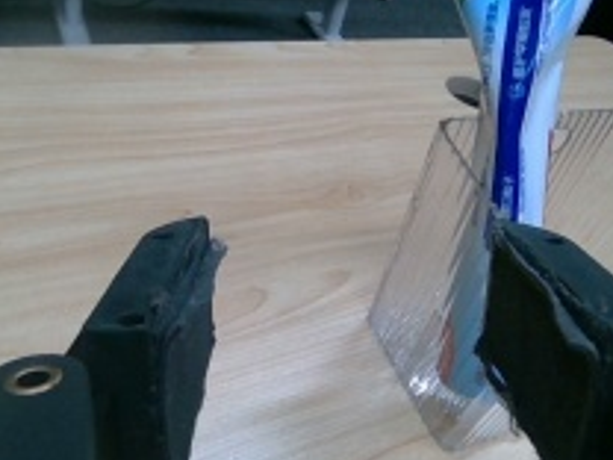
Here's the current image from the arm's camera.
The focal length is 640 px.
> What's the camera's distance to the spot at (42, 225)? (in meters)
0.315 meters
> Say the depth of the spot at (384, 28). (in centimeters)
204.7 centimeters
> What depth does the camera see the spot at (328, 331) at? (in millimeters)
311 millimeters
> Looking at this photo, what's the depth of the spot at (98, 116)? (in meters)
0.388 meters
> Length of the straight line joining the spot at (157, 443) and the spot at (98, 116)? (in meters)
0.344 meters
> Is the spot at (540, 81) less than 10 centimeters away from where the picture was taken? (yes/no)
no
